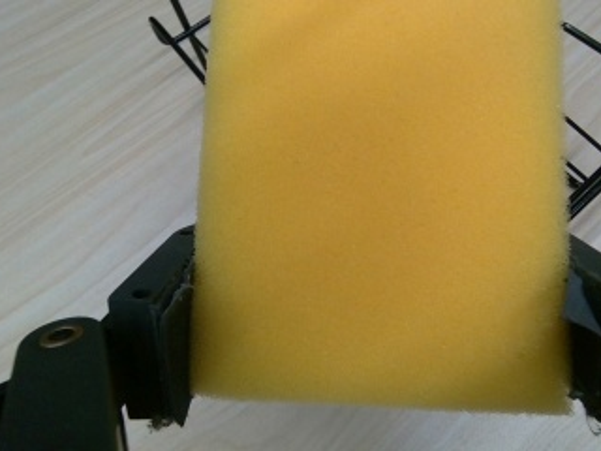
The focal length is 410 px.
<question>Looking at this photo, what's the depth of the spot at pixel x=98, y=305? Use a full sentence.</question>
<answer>The camera is separated from the spot at pixel x=98, y=305 by 21.7 cm.</answer>
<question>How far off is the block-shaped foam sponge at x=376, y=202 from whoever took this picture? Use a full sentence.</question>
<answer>The distance from the camera to the block-shaped foam sponge at x=376, y=202 is 7.4 cm.</answer>
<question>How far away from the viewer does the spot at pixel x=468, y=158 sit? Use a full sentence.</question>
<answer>The distance between the lens and the spot at pixel x=468, y=158 is 7.2 cm.</answer>
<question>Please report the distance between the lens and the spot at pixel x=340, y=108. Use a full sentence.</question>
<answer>The camera's distance to the spot at pixel x=340, y=108 comes out to 7.6 cm.</answer>
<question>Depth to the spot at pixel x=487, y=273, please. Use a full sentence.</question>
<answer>The spot at pixel x=487, y=273 appears at a camera distance of 7.1 cm.</answer>
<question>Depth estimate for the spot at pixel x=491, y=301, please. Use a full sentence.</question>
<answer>The camera is separated from the spot at pixel x=491, y=301 by 7.0 cm.</answer>
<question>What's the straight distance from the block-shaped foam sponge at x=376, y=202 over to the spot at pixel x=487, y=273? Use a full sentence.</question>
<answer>The straight-line distance between the block-shaped foam sponge at x=376, y=202 and the spot at pixel x=487, y=273 is 2.4 cm.</answer>
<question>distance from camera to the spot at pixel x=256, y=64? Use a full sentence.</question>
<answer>The spot at pixel x=256, y=64 has a depth from the camera of 7.9 cm.</answer>
